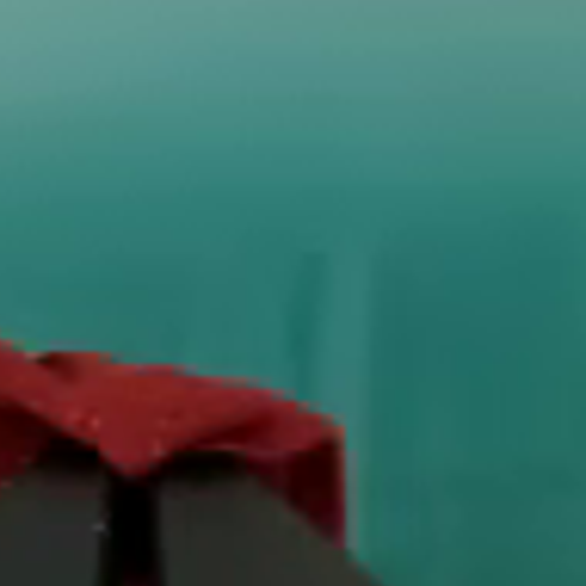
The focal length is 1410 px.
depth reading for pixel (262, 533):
13.2 cm.
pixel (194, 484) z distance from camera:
14.3 cm.
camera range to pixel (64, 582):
11.7 cm.
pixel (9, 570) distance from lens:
11.9 cm.
